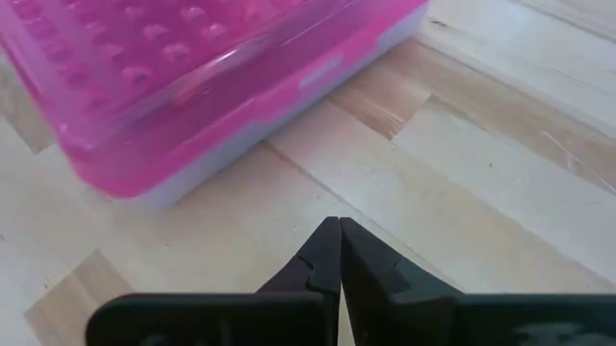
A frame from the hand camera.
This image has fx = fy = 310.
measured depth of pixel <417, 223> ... 15.0 cm
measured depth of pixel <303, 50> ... 15.6 cm
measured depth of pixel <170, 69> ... 13.1 cm
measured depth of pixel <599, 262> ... 13.9 cm
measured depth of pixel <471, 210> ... 15.2 cm
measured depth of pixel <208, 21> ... 14.2 cm
